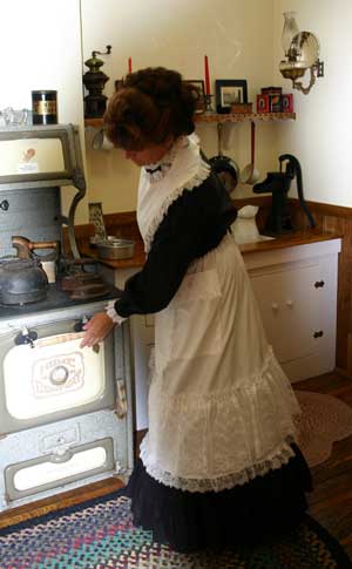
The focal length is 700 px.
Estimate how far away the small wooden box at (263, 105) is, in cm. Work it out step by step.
Edges: (262, 94), (262, 113)
Real size: about 9.6 cm
Size in pixels = 113 - 94 = 19 px
Distance from the camera = focal length * real size / size in pixels = 700 * 9.6 / 19 = 353.7 cm
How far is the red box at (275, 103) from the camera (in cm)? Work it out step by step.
Edges: (275, 93), (275, 113)
Real size: about 9.8 cm
Size in pixels = 113 - 93 = 20 px
Distance from the camera = focal length * real size / size in pixels = 700 * 9.8 / 20 = 343.0 cm
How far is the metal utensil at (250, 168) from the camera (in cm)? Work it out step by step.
Edges: (254, 122), (243, 184)
Real size: about 31.1 cm
Size in pixels = sqrt((254 - 243)^2 + (184 - 122)^2) = 63 px
Distance from the camera = focal length * real size / size in pixels = 700 * 31.1 / 63 = 345.6 cm
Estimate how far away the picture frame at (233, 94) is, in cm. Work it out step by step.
Edges: (227, 79), (227, 113)
Real size: about 16.5 cm
Size in pixels = 113 - 79 = 34 px
Distance from the camera = focal length * real size / size in pixels = 700 * 16.5 / 34 = 339.7 cm
